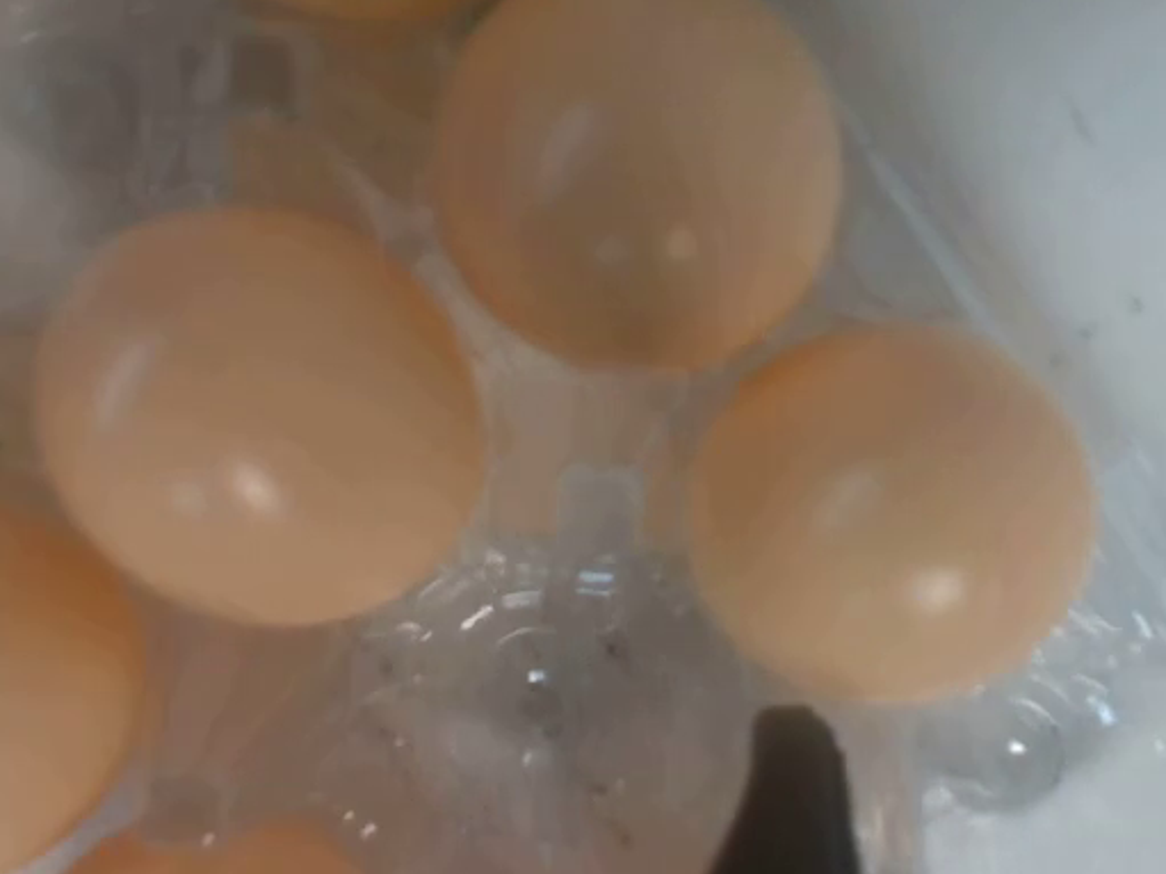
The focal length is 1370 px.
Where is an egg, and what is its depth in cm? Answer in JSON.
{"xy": [637, 172], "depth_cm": 13.0}
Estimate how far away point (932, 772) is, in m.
0.201
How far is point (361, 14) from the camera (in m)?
0.147
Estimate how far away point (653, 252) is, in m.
0.133
